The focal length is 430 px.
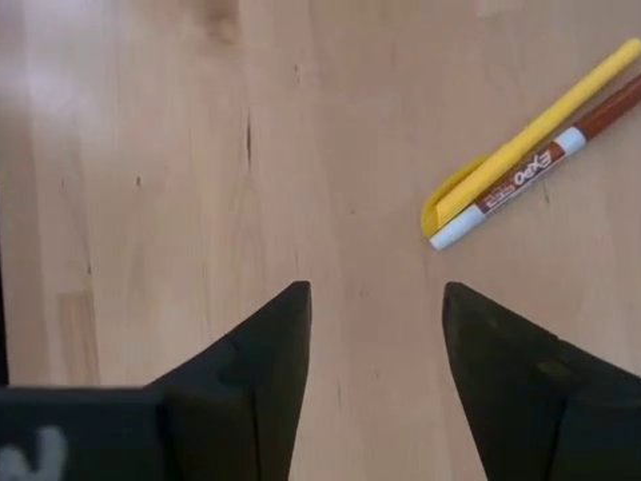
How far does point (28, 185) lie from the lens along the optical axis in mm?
334

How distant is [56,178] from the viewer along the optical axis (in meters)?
0.324

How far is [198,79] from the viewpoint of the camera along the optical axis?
0.288m

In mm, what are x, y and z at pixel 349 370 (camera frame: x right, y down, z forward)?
(17, 75, 247)

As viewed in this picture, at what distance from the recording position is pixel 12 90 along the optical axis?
0.343 metres

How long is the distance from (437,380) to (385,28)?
201mm

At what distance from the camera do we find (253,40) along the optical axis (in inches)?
10.84

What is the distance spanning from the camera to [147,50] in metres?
0.302

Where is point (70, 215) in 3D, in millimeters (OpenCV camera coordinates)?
(-182, -18, 319)

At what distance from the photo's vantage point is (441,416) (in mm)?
230

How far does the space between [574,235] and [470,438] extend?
11.9cm

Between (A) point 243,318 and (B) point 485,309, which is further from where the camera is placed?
(A) point 243,318

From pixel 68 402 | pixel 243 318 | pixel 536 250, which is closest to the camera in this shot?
pixel 68 402

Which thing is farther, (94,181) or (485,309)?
(94,181)

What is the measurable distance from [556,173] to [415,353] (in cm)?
12.0

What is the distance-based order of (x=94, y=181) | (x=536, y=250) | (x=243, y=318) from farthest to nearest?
1. (x=94, y=181)
2. (x=243, y=318)
3. (x=536, y=250)

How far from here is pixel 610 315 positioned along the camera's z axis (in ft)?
0.677

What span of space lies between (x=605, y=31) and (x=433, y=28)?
8.7 cm

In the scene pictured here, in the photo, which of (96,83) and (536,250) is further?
(96,83)

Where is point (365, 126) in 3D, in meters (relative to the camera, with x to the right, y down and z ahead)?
(0.026, -0.066, 0.250)

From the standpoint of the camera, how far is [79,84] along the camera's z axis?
321 millimetres

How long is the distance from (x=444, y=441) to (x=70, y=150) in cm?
31.9

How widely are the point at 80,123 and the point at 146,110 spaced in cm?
5.8
